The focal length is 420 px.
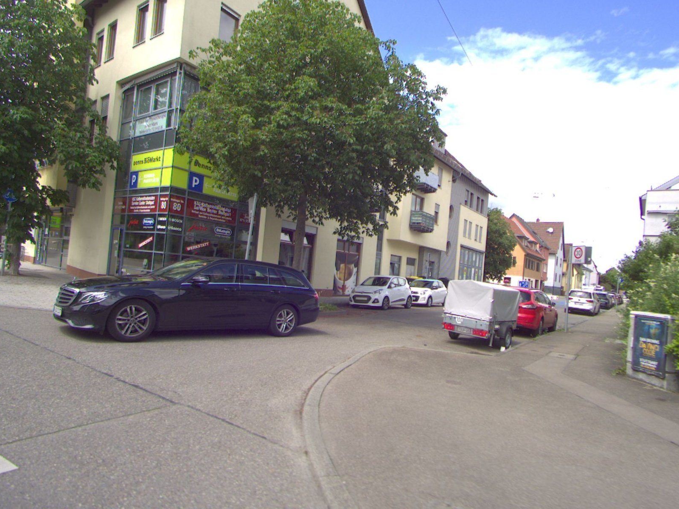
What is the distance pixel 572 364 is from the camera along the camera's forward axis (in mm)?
8058

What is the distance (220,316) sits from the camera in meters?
7.60

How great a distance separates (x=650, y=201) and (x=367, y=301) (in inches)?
729

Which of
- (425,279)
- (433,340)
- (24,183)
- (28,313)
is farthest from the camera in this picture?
(425,279)

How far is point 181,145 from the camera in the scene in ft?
39.3

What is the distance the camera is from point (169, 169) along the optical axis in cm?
1457

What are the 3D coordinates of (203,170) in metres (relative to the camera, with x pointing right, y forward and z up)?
(-4.90, 15.44, 2.92)

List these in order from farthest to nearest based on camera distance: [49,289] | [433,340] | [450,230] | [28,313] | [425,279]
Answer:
[450,230] > [425,279] > [49,289] > [433,340] > [28,313]

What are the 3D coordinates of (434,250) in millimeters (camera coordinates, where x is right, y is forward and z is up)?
(7666, 33381, 253)

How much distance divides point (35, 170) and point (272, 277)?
12221 millimetres

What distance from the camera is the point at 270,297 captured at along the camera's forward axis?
8317 mm

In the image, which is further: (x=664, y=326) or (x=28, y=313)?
(x=28, y=313)

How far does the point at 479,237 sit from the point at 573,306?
51.4ft

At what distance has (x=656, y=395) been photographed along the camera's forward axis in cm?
596

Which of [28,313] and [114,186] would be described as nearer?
[28,313]

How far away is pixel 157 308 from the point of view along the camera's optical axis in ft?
23.0

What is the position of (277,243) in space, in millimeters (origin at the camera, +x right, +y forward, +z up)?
(-2639, 18070, 427)

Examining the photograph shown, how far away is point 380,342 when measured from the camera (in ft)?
30.2

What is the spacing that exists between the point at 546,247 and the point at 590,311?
39354 mm

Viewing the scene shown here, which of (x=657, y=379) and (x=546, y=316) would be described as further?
(x=546, y=316)

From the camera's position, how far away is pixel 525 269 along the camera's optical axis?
53295 mm

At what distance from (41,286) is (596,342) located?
57.0ft

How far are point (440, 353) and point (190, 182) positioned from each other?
425 inches
